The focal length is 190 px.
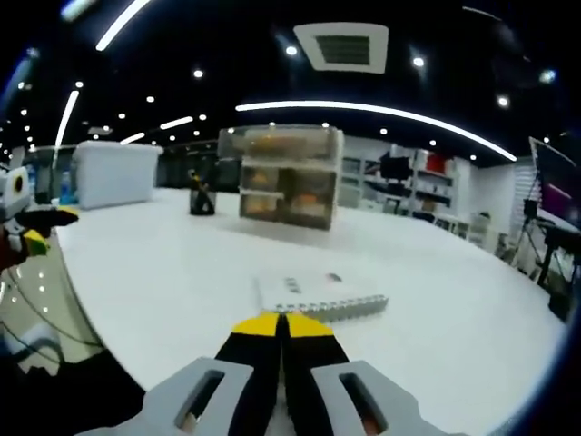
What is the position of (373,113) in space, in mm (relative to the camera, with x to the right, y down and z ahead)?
(2093, -2644, 3670)

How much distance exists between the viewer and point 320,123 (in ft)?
15.186

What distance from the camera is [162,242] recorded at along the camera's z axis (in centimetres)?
26.4

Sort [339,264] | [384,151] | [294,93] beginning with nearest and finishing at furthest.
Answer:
[339,264] < [294,93] < [384,151]

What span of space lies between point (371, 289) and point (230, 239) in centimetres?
24.3

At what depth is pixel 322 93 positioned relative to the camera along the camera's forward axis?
3.099m

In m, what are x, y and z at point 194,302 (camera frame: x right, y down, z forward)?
(-0.077, 0.066, 0.142)

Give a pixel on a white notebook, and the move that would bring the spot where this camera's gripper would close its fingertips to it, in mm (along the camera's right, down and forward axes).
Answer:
[313,292], offset (12, 2, 25)

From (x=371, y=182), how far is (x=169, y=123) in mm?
5980

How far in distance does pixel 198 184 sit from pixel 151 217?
16.1 centimetres

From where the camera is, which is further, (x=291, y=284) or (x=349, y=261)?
(x=349, y=261)

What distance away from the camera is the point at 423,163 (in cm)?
402.0

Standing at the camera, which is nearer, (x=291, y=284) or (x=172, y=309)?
(x=172, y=309)

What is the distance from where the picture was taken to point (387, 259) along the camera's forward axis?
0.284 m

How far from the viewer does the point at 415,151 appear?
13.330 feet

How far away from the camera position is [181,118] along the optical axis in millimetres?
4255

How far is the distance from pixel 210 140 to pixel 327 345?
19.477 feet

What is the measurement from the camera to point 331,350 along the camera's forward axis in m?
0.069
